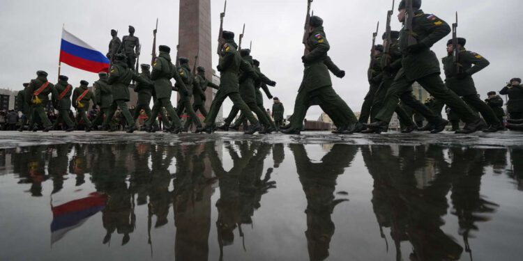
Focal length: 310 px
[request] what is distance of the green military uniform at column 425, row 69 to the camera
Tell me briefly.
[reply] Maybe 3.63 meters.
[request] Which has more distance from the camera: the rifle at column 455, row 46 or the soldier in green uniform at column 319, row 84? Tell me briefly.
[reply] Farther: the rifle
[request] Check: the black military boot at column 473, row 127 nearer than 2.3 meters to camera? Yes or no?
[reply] no
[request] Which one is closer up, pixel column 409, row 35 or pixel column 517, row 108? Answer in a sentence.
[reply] It's pixel column 409, row 35.
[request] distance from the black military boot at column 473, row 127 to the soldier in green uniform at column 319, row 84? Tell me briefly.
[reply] Around 1.97 meters.
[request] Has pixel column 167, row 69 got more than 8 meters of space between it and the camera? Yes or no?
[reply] no
